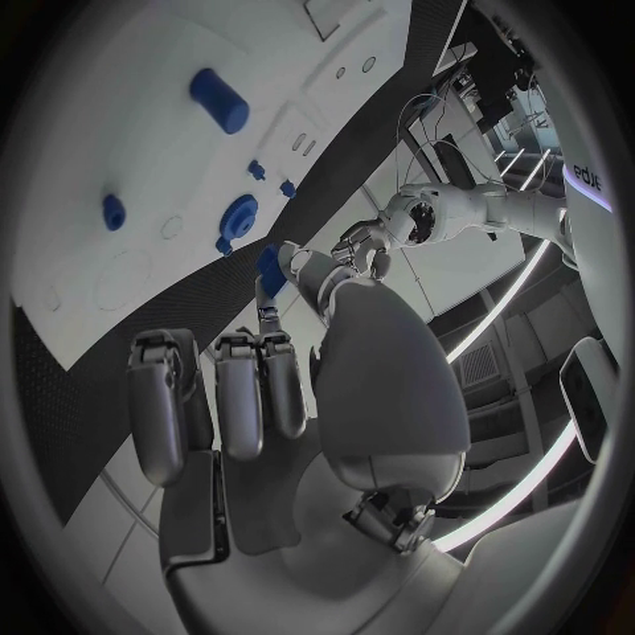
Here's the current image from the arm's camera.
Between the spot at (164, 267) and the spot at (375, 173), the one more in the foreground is the spot at (164, 267).
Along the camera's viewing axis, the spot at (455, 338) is 2.69 meters out.
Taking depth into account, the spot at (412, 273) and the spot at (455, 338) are 2.32 meters apart.
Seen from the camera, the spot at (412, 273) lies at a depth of 1.38 meters.
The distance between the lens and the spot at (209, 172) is 0.13 meters.
